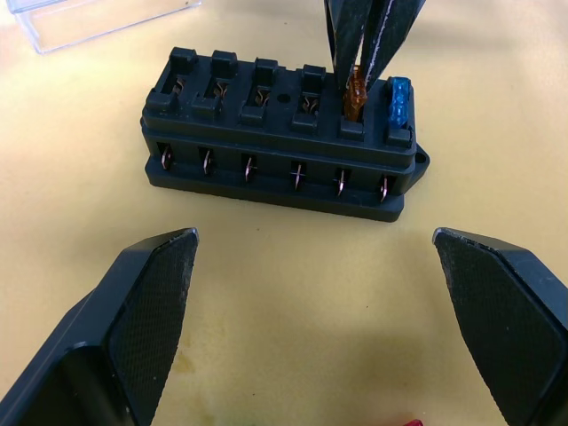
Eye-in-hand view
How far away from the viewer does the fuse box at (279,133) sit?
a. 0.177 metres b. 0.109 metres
b.
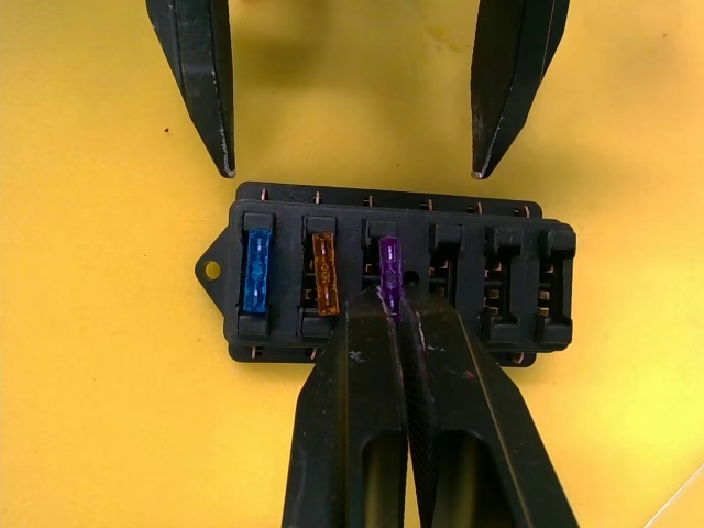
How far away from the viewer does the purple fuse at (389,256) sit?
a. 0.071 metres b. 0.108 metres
b.
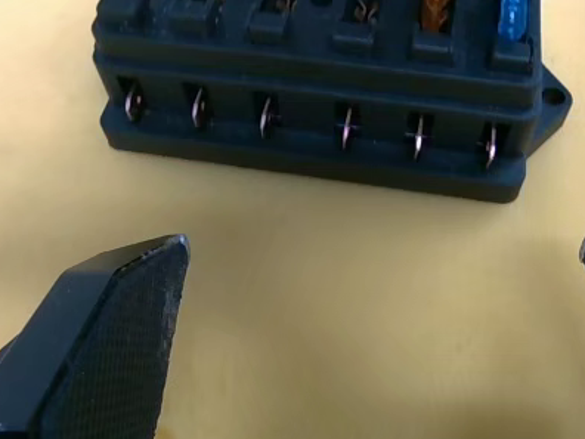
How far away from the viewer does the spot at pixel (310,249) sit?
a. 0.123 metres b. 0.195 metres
a.
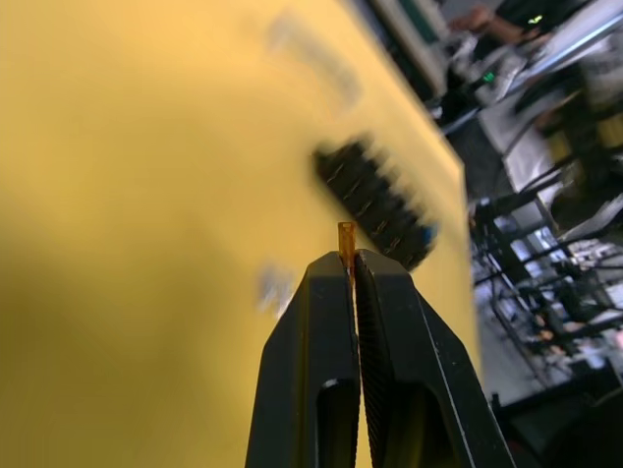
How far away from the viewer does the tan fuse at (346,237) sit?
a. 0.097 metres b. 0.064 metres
a.
